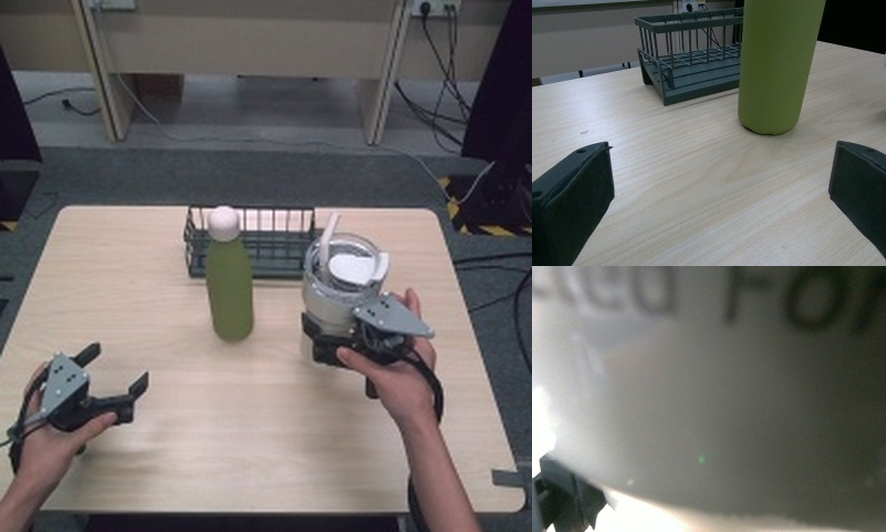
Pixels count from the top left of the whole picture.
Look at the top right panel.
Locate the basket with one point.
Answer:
[689,54]

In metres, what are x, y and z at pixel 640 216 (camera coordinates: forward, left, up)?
(0.176, 0.050, -0.062)

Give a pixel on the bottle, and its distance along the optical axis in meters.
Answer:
[777,66], 0.222 meters

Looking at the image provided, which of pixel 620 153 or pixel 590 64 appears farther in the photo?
pixel 590 64

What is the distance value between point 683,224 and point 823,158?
0.149 meters

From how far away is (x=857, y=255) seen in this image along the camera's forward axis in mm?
152

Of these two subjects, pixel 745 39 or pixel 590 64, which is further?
pixel 590 64

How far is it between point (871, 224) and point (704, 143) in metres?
0.188

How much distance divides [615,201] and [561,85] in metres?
0.307

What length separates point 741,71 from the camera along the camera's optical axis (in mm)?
253

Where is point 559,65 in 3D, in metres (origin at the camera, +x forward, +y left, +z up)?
(1.375, 0.879, 0.393)

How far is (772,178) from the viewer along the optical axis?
0.211 m

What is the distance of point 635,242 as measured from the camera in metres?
0.159

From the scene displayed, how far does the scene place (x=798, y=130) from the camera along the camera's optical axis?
277mm

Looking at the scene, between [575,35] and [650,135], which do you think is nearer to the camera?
[650,135]

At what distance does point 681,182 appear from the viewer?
0.206 m

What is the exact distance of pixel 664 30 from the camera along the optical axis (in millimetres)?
285

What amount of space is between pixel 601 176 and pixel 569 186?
0.060 feet

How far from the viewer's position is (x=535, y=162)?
228 millimetres
